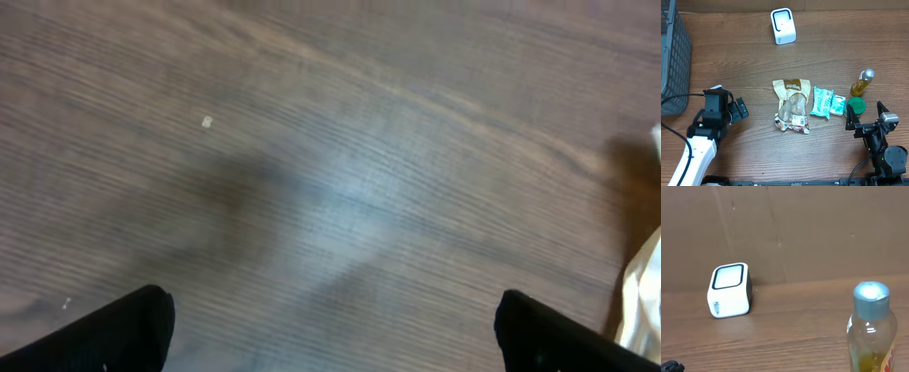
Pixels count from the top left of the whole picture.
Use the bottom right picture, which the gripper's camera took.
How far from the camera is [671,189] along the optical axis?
0.632m

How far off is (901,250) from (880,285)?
1.383 ft

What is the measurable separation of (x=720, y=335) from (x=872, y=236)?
16.48 inches

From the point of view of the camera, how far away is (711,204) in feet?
2.037

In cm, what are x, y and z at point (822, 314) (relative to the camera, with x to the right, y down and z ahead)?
(7.8, 7.5, 46.7)

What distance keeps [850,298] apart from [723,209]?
399 millimetres

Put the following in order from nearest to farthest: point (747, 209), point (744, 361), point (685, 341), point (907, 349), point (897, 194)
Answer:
point (907, 349)
point (744, 361)
point (685, 341)
point (897, 194)
point (747, 209)

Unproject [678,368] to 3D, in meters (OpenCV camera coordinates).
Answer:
(-0.042, 0.035, 0.091)

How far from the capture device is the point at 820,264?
24.16 inches

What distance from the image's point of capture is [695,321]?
0.544 meters

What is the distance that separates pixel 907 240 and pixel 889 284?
11.6 cm

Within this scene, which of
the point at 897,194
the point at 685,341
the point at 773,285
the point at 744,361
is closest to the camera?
the point at 744,361

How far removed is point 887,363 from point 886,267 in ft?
1.386

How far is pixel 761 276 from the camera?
0.672 m

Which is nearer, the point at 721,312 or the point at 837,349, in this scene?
the point at 837,349

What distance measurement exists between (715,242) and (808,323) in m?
0.378

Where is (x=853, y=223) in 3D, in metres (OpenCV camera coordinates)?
(0.168, -0.135, 0.552)

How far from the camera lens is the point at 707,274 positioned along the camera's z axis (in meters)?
0.713

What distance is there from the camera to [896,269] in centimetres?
56.7

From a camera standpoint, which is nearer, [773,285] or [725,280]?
[725,280]

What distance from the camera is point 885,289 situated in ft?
0.606

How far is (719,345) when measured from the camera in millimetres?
436
